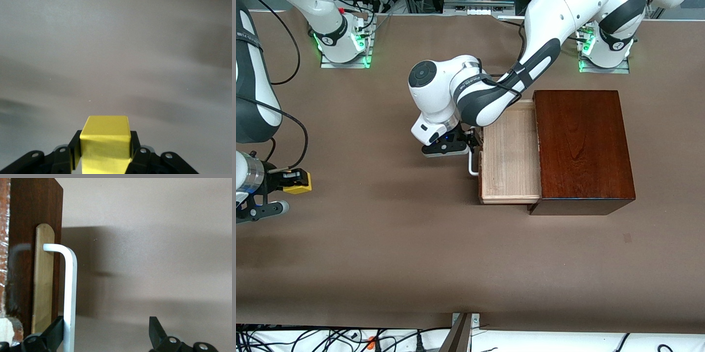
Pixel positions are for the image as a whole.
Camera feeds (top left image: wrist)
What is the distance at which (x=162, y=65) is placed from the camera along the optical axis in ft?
1.244

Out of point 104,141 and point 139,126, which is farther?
point 139,126

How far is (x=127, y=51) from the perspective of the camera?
372 mm

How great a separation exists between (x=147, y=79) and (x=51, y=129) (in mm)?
350

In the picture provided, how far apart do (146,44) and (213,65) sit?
191 millimetres

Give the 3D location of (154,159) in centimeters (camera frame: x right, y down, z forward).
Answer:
(3.0, 5.7, 11.0)

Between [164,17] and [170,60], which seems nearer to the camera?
[164,17]

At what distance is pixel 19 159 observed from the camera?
0.103 meters

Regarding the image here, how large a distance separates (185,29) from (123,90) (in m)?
0.223

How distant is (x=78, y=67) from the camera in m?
0.393

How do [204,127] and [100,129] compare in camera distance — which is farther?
[204,127]

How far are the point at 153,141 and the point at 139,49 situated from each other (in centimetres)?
29.4

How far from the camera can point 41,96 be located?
0.427 metres

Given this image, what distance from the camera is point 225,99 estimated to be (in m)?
0.399

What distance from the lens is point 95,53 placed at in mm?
378

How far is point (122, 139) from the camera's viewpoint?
0.438 feet

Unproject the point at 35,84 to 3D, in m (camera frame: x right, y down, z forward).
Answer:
(-0.245, -0.010, 0.416)

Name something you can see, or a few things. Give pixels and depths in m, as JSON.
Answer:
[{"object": "block", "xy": [105, 139], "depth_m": 0.134}]
